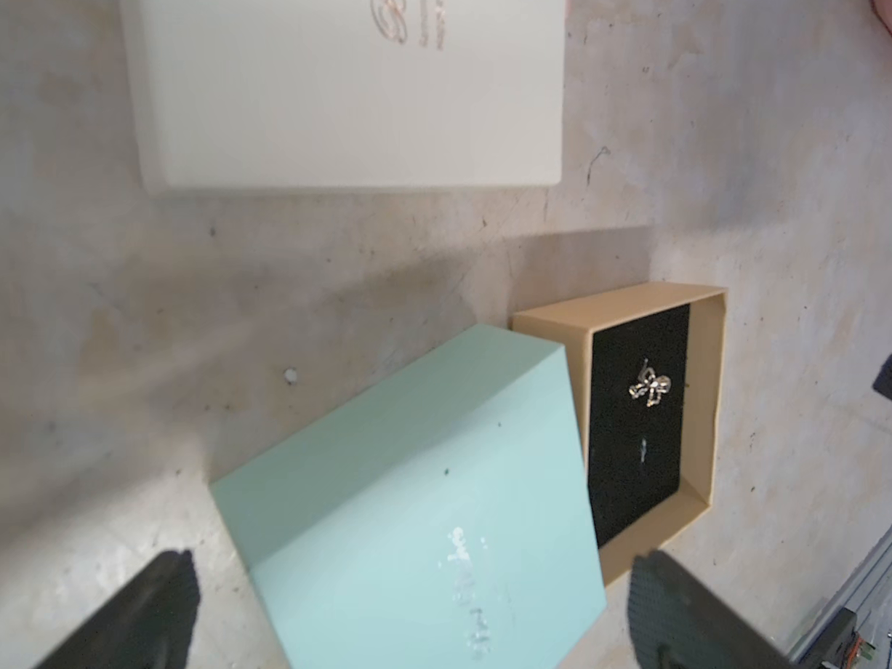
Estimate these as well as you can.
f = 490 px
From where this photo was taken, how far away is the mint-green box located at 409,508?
107 millimetres
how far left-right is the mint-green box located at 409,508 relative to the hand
Right by 2 millimetres
